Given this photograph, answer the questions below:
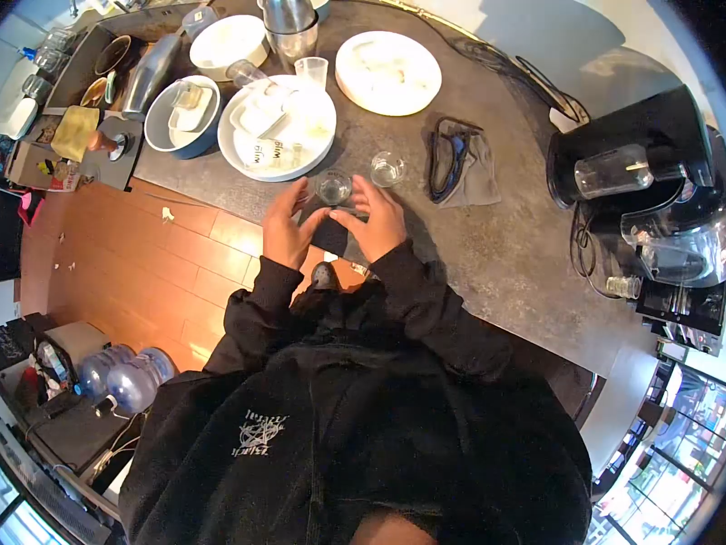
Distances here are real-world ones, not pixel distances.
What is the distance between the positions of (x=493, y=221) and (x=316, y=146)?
0.334 m

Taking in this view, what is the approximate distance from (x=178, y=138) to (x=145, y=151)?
87 mm

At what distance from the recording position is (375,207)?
13.33 inches

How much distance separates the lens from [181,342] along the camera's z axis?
119.8 cm

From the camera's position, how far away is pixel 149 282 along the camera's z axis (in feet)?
3.587

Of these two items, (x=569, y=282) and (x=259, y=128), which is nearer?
(x=259, y=128)

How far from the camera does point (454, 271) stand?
1.542 feet

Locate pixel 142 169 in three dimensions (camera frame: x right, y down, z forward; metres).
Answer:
(-0.416, -0.205, 0.382)

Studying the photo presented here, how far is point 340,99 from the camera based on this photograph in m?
0.420

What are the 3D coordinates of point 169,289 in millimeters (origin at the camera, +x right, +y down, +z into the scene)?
(-943, 75, 1130)

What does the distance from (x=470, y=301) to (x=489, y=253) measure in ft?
0.309

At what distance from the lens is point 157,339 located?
1.175 metres

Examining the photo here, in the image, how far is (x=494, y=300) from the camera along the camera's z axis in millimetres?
483

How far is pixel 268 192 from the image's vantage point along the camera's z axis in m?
0.419

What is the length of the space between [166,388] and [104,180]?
480mm

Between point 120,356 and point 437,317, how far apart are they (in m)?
1.590

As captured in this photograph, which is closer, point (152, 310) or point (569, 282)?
point (569, 282)

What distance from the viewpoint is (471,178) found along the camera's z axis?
442 millimetres

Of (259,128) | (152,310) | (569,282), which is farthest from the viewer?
(152,310)

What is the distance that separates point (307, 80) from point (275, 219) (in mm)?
233

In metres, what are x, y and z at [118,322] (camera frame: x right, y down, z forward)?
(-1.374, 0.268, 1.105)

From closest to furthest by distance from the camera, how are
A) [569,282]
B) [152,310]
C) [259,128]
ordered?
[259,128]
[569,282]
[152,310]
